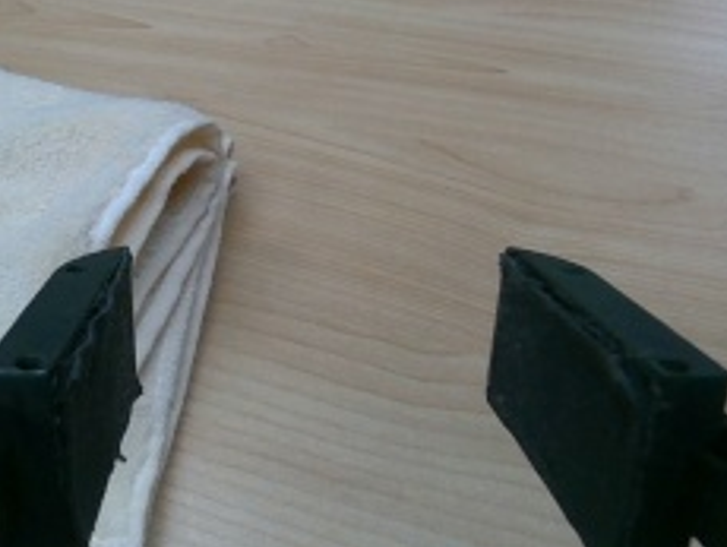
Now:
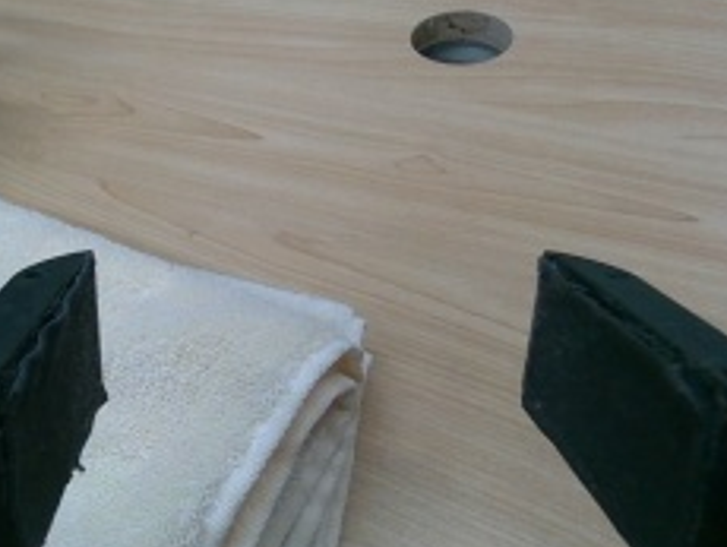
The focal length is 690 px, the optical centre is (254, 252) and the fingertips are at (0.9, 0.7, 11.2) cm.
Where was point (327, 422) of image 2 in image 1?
[190, 181]
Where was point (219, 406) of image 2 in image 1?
[103, 165]
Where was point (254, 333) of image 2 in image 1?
[131, 112]
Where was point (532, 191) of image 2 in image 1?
[378, 56]
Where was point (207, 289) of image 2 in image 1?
[94, 95]
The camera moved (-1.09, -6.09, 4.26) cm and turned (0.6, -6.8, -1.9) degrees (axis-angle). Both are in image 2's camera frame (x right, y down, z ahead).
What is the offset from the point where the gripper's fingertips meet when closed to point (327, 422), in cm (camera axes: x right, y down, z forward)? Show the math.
Same point in image 1: (190, 181)
Lens distortion: small
Corrected for the turn = (190, 181) rotated by (-0.6, 6.8, 1.9) degrees = (274, 188)
Shift in y = 188 - 422 = -234 px
Pixels from centre = 188 - 252 = -64 px
Depth = (focal length * move down - pixels from centre * move ahead) / shift = (690 * (-6.09) - (-64) * 4.26) / (-234) = (-4202.1 - (-272.64)) / (-234) = -3929.46 / (-234) = 16.8 cm
Right of the camera = (x - centre x) * depth / focal length = (327 - 254) * 16.8 / 690 = 1.8 cm
Down from the camera = (y - centre y) * depth / focal length = (422 - 252) * 16.8 / 690 = 4.1 cm
Offset = (right, down, depth) - fingertips = (1.8, 4.1, 16.8) - (0.9, 0.7, 11.2) = (0.9, 3.4, 5.6) cm
If I closed now, would that point be between the fingertips? no
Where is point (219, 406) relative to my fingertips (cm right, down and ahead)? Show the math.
Same point in image 1: (103, 165)
Lens distortion: small
Corrected for the turn = (103, 165) rotated by (-0.6, 6.8, 1.9) degrees = (190, 170)
Shift in y = 170 - 406 = -236 px
Pixels from centre = 170 - 252 = -82 px
Depth = (focal length * move down - pixels from centre * move ahead) / shift = (690 * (-6.09) - (-82) * 4.26) / (-236) = (-4202.1 - (-349.32)) / (-236) = -3852.78 / (-236) = 16.3 cm
Right of the camera = (x - centre x) * depth / focal length = (219 - 254) * 16.3 / 690 = -0.8 cm
Down from the camera = (y - centre y) * depth / focal length = (406 - 252) * 16.3 / 690 = 3.6 cm
Offset = (right, down, depth) - fingertips = (-0.8, 3.6, 16.3) - (0.9, 0.7, 11.2) = (-1.7, 2.9, 5.1) cm
If I closed now, would that point be between the fingertips? no
